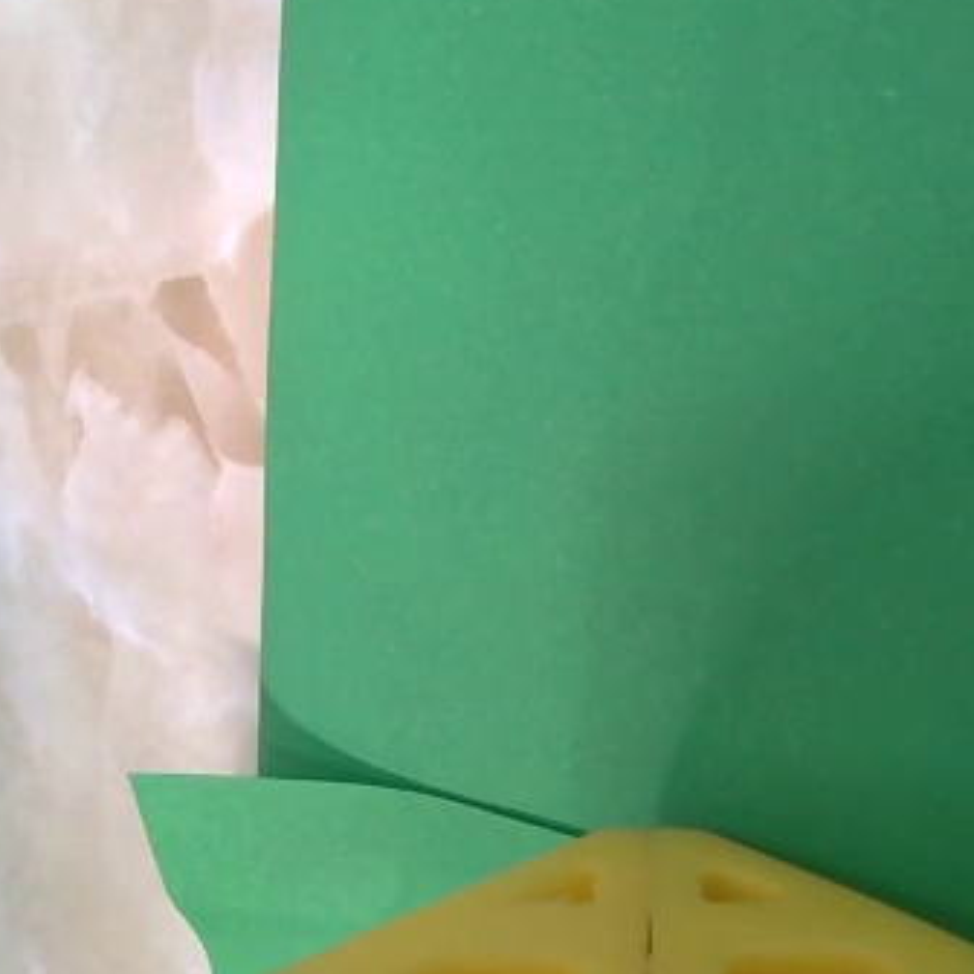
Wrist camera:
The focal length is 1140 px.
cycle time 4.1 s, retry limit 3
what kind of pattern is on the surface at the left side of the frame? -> Marble-like, cream and beige patches
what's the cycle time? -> The cycle time is 4.1 s.
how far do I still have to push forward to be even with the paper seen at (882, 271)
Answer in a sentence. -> Only counting the approach direction, the paper seen at (882, 271) is forward of the fingertip plane by 0.005 meters.
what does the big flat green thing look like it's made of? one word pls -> Paper
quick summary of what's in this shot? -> A yellow gripper tip is at the bottom of the view, over green sheet material lying on a pale marbled surface.
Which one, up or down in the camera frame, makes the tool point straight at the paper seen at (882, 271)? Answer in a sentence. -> The gripper, to aim squarely at the paper seen at (882, 271), must move in the image up.
